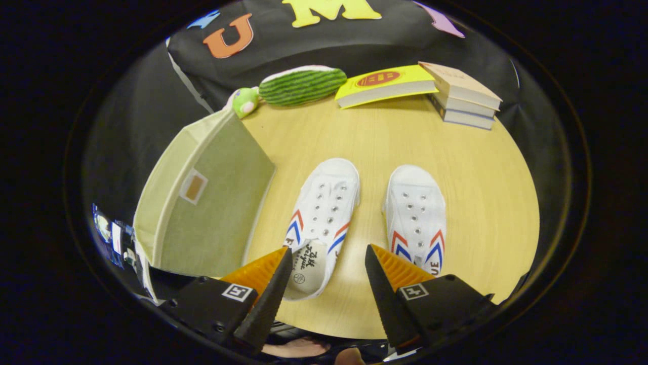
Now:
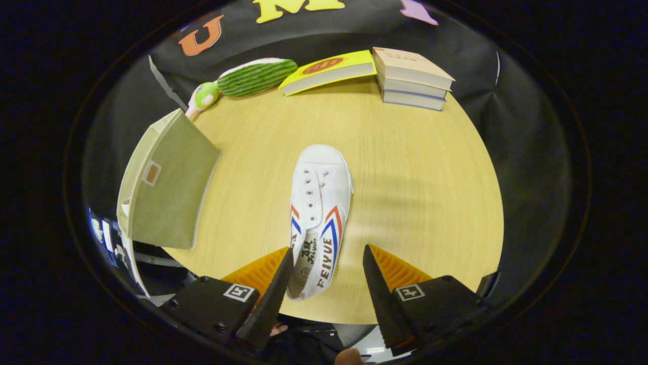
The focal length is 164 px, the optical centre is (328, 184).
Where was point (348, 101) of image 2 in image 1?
[412, 119]
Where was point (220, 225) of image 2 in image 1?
hidden
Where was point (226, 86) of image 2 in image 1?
[271, 93]
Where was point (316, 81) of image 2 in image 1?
[375, 95]
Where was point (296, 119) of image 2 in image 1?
[366, 135]
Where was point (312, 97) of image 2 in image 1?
[371, 111]
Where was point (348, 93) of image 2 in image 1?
[406, 109]
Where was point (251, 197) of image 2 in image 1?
hidden
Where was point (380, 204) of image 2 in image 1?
[464, 224]
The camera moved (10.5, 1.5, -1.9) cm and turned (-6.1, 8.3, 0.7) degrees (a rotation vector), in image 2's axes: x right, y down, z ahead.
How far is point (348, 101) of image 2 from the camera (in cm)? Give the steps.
Match in image 1: (412, 119)
Lens distortion: too large to triangulate
Depth ≈ 35.0 cm
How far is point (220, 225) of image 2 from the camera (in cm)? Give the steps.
Match in image 1: hidden, so can't triangulate
Depth ≈ 25.3 cm
